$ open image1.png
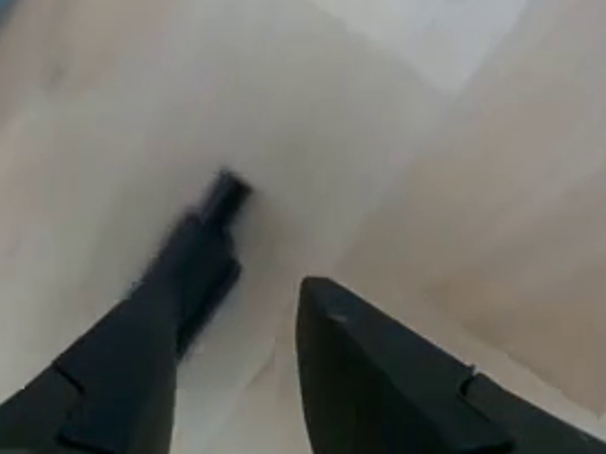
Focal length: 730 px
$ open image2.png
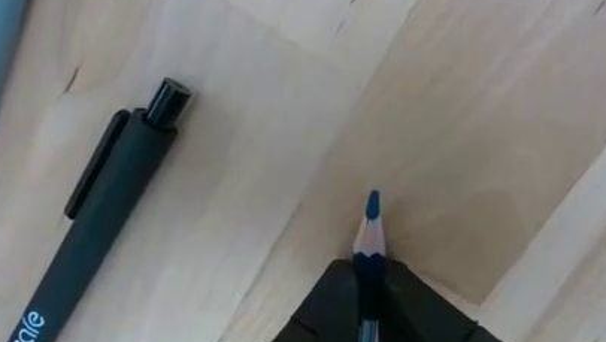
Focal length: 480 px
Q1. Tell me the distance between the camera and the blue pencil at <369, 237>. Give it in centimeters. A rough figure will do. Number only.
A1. 10

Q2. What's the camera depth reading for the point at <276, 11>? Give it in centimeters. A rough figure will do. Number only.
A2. 10

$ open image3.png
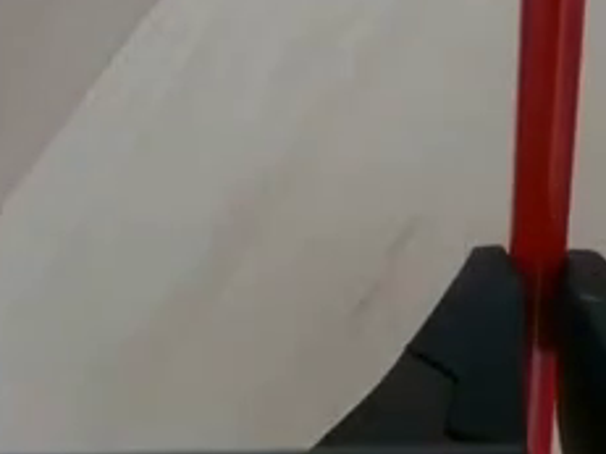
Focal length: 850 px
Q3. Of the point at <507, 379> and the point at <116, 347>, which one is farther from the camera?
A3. point at <116, 347>

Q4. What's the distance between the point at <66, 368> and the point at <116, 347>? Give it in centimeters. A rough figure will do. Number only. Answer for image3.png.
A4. 1

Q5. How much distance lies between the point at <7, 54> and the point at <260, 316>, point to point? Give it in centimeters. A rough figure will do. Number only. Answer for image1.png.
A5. 6

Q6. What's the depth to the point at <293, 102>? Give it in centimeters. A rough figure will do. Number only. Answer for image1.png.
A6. 12

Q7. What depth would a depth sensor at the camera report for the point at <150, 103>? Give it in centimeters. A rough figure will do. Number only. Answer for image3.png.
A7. 19

